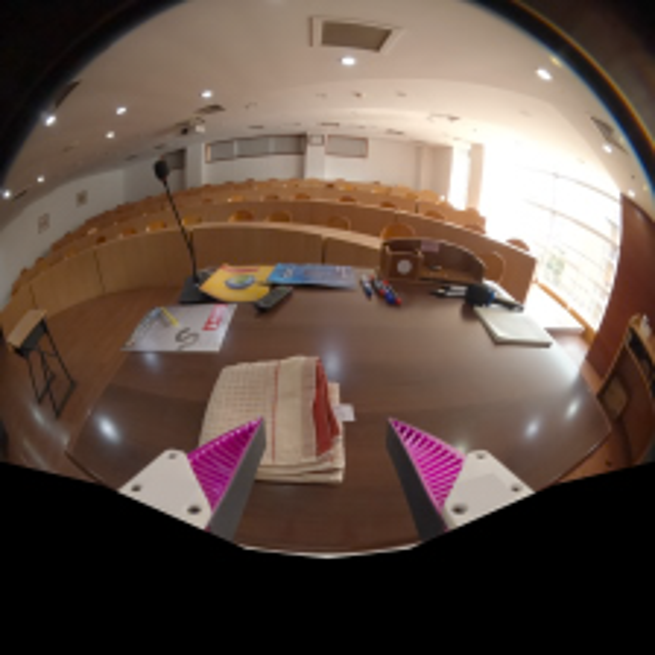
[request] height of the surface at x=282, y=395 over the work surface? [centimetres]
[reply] ~4cm
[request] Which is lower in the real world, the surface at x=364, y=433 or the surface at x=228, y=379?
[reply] the surface at x=364, y=433
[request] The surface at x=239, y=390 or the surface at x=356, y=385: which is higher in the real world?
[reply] the surface at x=239, y=390
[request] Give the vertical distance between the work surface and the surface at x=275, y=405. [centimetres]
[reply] ~3cm
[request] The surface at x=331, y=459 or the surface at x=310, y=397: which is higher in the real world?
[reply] the surface at x=310, y=397
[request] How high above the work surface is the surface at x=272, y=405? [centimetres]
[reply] ~3cm
